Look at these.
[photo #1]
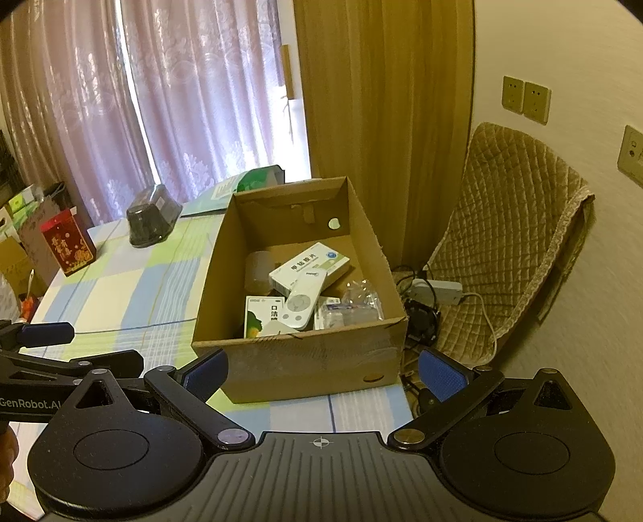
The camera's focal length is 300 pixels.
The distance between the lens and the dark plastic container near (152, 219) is 64 cm.
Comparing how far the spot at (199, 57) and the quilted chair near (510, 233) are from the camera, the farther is the spot at (199, 57).
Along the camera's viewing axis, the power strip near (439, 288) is 82 cm out.
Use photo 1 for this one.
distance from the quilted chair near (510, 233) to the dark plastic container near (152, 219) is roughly 85 cm
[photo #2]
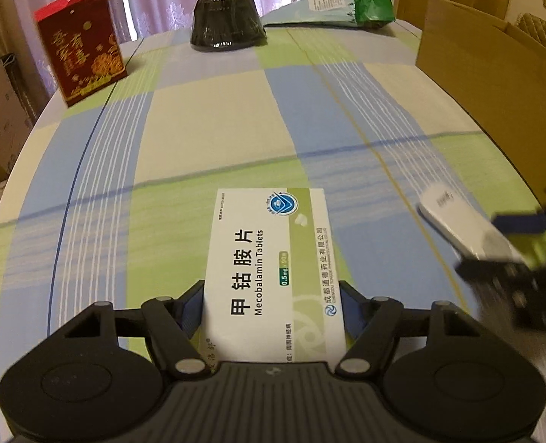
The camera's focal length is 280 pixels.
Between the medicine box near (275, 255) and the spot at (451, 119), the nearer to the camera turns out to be the medicine box near (275, 255).
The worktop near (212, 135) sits 25 cm from the camera.
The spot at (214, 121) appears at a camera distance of 26 cm.
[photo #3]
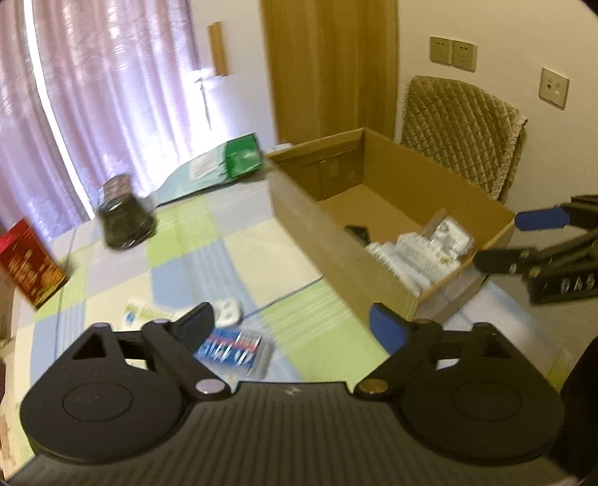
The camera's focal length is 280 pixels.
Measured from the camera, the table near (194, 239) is 49 cm away.
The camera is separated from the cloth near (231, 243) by 47 cm.
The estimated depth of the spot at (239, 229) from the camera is 50 cm.
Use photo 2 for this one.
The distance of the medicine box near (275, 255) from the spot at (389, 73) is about 33 cm.
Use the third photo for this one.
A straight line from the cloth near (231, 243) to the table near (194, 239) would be 8 cm long.
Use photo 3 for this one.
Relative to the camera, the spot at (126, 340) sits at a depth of 8 cm.
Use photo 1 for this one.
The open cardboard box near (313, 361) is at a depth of 30 cm.
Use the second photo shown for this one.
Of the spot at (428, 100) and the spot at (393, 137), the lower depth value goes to the spot at (393, 137).
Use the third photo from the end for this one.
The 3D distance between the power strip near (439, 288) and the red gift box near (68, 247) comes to 102 cm.
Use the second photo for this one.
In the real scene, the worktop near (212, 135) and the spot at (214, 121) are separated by 2 cm, point to point.
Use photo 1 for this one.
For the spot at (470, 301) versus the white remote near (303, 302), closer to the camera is the white remote near (303, 302).
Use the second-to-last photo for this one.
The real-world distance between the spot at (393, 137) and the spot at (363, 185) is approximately 8 cm.
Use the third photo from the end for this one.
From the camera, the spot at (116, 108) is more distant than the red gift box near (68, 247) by 58 cm.
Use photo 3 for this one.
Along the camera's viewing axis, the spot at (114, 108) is 107 cm out.
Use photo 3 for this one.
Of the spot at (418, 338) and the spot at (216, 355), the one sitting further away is the spot at (216, 355).
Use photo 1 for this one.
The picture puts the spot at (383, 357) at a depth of 31 cm.
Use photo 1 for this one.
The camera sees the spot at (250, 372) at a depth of 30 cm.
